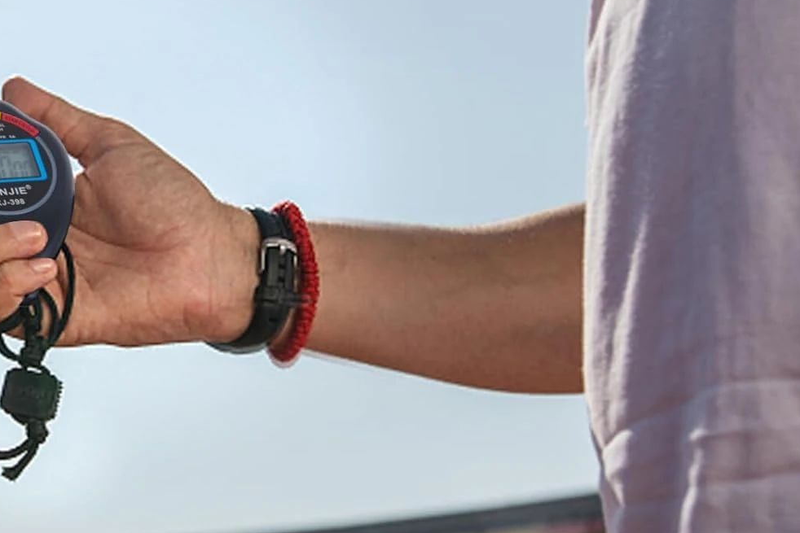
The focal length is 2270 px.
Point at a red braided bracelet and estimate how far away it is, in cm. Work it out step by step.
Position in the image: (305, 286)
Endpoints: (289, 364), (299, 208)
Span in the image = √((299 − 289)² + (364 − 208)²) = 156 px
Real span ≈ 6.7 cm
Depth = focal length × real span / span in the image = 2270 × 6.7 / 156 = 97.5 cm
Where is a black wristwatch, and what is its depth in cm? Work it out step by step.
Position in the image: (270, 284)
Endpoints: (257, 351), (282, 217)
Span in the image = √((282 − 257)² + (351 − 217)²) = 136 px
Real span ≈ 5.8 cm
Depth = focal length × real span / span in the image = 2270 × 5.8 / 136 = 96.8 cm
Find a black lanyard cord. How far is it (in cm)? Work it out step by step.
Position in the image: (32, 373)
Endpoints: (15, 478), (63, 244)
Span in the image = √((63 − 15)² + (478 − 244)²) = 239 px
Real span ≈ 9.9 cm
Depth = focal length × real span / span in the image = 2270 × 9.9 / 239 = 94.0 cm
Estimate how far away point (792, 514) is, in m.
0.654
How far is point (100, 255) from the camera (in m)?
0.992
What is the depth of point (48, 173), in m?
1.012
